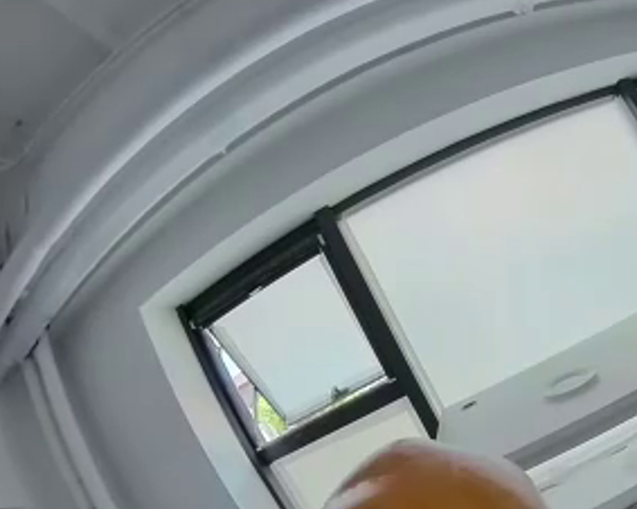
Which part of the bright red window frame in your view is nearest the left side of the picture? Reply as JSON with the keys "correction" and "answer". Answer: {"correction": "The window frame is black or very dark, not bright red.", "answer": "The left upright of the frame, beside the small tilted-open pane."}
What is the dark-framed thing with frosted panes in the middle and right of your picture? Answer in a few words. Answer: A window
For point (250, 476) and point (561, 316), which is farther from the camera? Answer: Point (250, 476).
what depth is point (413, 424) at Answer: 140 cm.
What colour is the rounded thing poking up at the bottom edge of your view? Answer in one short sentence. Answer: It is orange-brown.
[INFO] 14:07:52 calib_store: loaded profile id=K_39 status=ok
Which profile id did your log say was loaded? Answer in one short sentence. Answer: The loaded profile id was K_39.
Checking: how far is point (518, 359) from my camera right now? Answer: 129 cm.
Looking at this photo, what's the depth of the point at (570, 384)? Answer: 62 cm.
